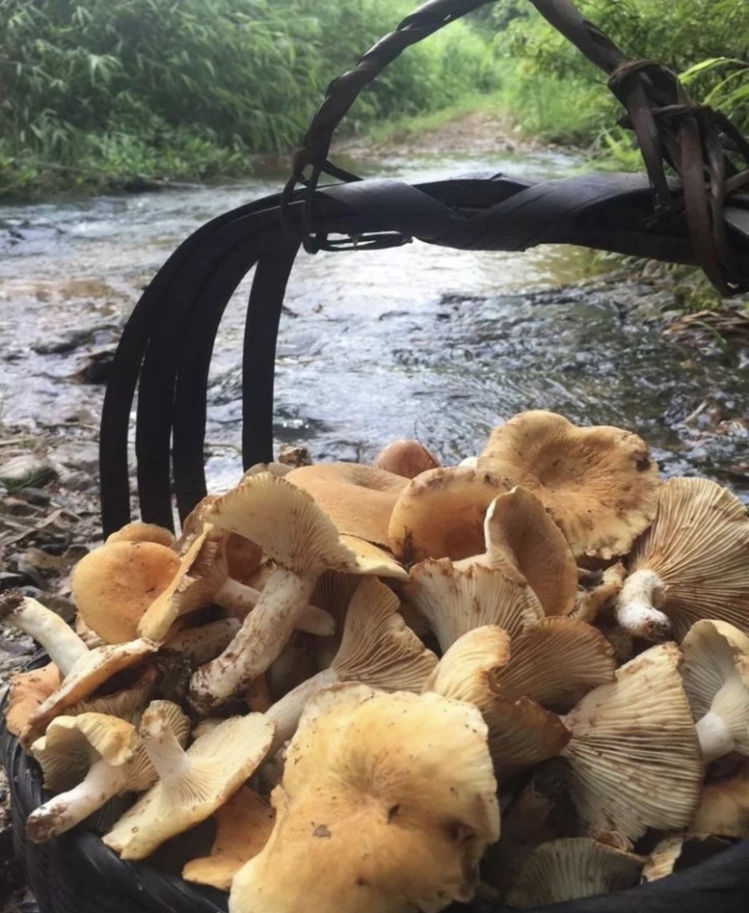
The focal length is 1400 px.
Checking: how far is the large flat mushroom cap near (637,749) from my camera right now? 47 centimetres.
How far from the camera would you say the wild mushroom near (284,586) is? Its depth is about 52 centimetres.
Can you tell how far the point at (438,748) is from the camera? 43 centimetres.
